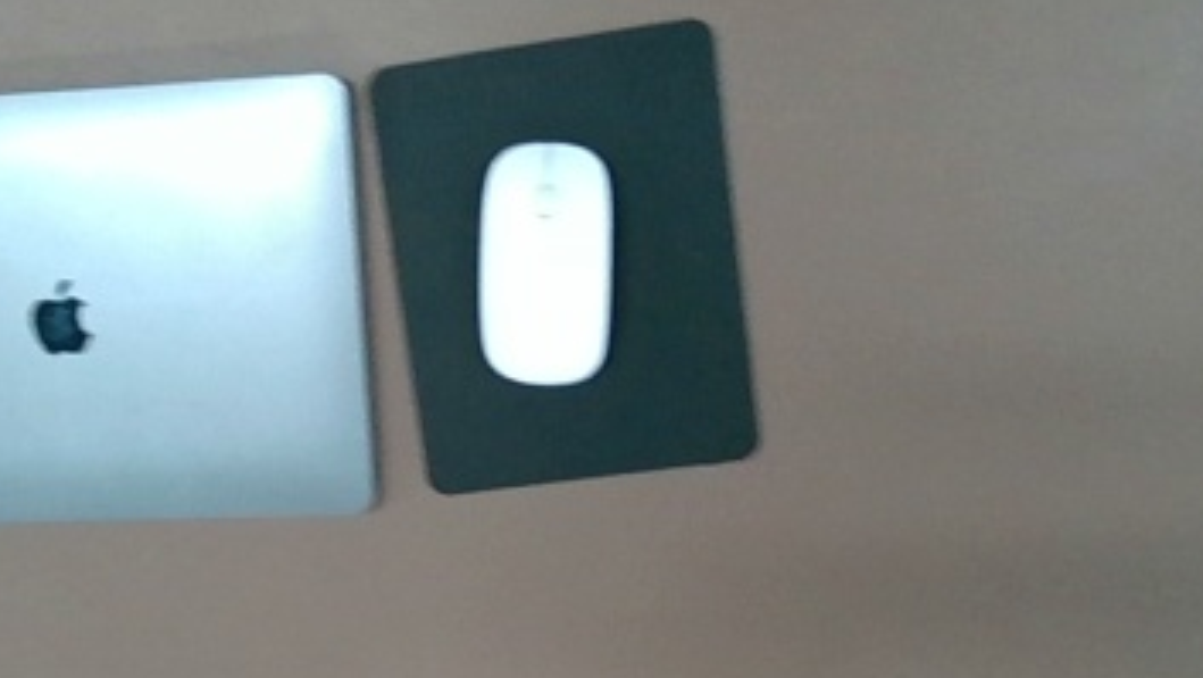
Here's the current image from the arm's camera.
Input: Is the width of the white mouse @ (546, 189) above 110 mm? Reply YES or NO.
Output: NO
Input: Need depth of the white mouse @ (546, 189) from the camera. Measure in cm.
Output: 61.2 cm
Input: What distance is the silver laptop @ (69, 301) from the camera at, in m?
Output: 0.649 m
